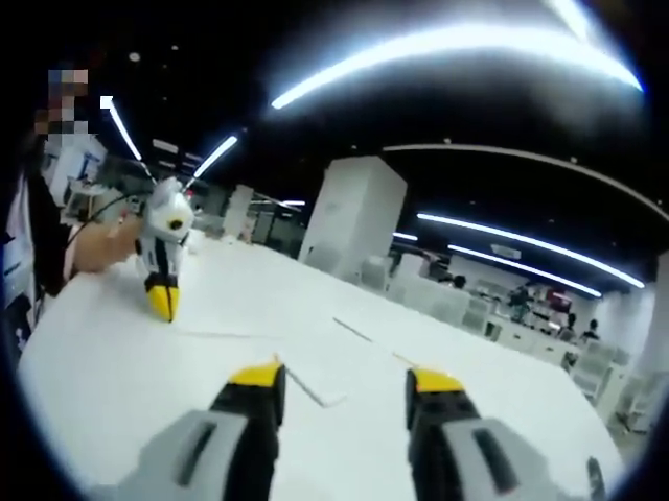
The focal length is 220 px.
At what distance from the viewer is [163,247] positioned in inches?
9.72

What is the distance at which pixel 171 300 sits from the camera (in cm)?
24.9

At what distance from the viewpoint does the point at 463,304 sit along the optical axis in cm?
103.9

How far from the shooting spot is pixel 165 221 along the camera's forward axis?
22.9cm

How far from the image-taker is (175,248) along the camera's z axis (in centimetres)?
26.4

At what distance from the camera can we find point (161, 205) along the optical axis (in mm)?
218

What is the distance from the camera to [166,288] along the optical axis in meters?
0.24

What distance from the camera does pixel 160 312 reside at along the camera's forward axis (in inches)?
9.60

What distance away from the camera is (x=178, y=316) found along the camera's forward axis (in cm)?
28.2
